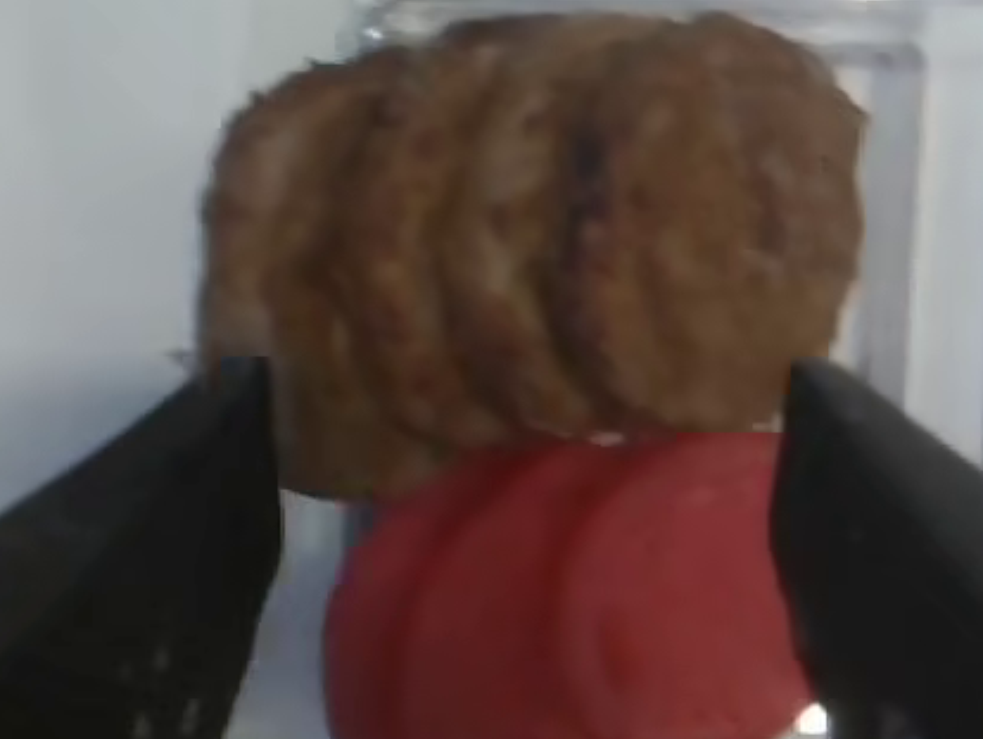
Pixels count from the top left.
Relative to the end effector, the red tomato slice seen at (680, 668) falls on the right.
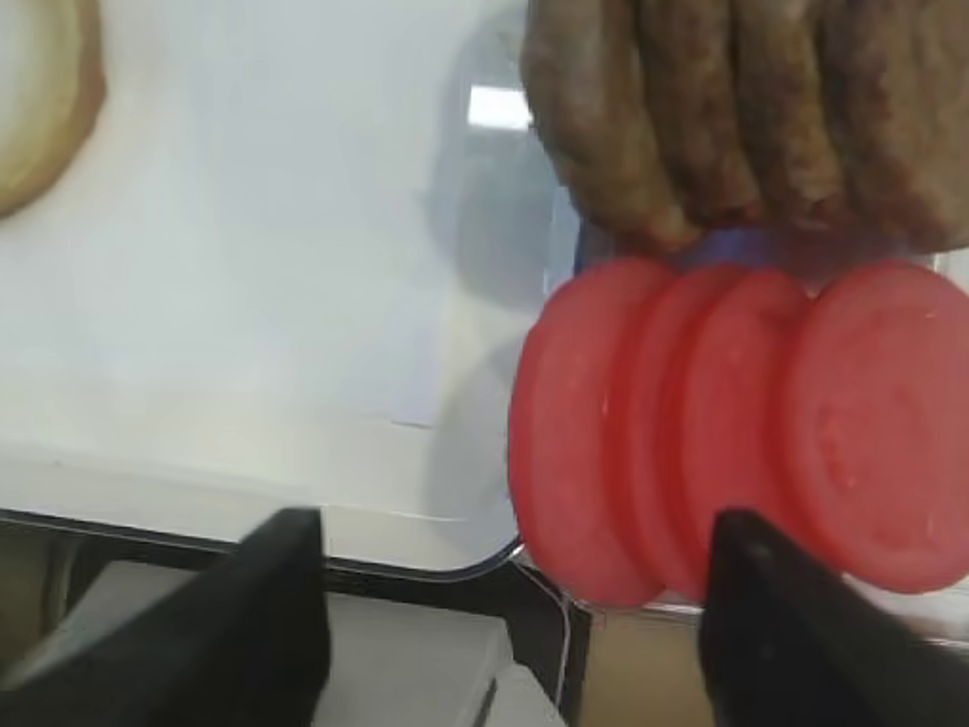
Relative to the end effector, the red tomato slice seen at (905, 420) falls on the right.
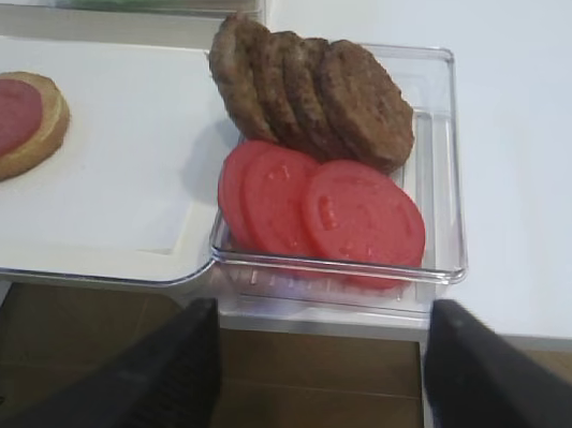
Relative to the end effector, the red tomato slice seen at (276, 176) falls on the left.
